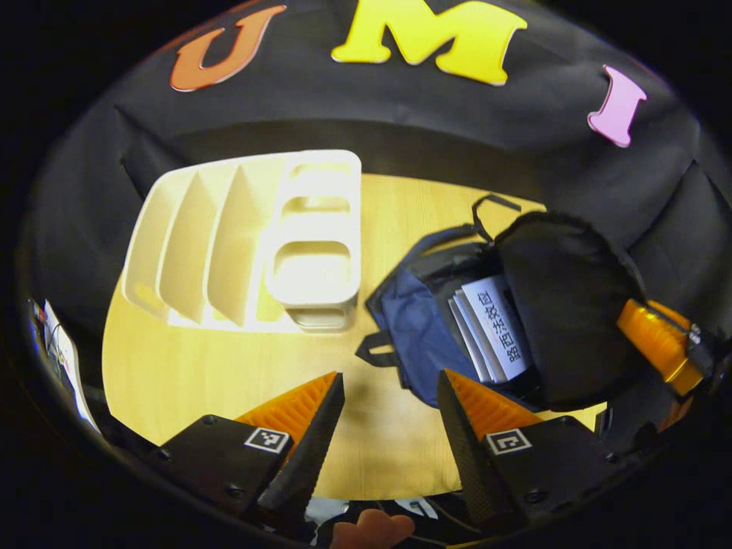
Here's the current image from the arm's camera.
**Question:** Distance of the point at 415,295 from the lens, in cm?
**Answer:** 35.0 cm

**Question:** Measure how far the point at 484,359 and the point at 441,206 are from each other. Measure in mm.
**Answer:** 389 mm

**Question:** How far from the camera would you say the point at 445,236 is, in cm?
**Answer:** 42.0 cm

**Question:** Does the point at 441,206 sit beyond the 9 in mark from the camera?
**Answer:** yep

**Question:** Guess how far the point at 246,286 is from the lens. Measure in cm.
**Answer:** 37.1 cm

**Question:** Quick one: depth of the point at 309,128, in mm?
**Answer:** 422 mm

